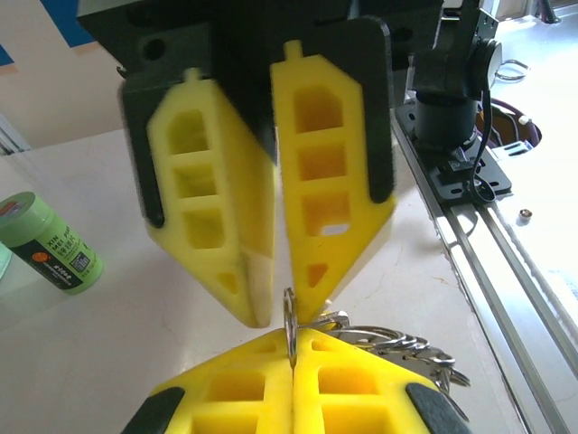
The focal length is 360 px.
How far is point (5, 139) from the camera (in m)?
0.716
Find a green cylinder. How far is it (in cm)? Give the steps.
Location: (32, 231)
Endpoints: (29, 264), (64, 222)
Span in the image = √((64 − 29)² + (264 − 222)²) = 55 px
True span ≈ 5.0 cm
Distance = focal length × true span ÷ span in the image = 360 × 5.0 ÷ 55 = 32.7 cm
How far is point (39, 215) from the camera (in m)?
0.322
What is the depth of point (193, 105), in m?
0.083
